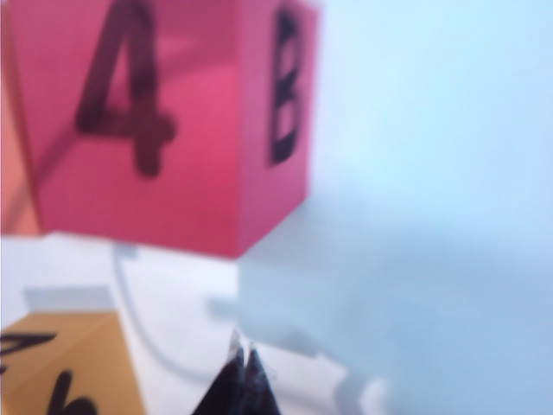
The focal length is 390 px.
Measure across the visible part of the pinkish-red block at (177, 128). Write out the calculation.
Actual size ≈ 6.8 cm
Opposite edges: (28, 128), (310, 128)
Size in the image = 310 − 28 = 282 px
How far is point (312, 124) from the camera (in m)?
0.114
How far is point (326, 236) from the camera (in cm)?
12.3
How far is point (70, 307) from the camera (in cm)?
16.9
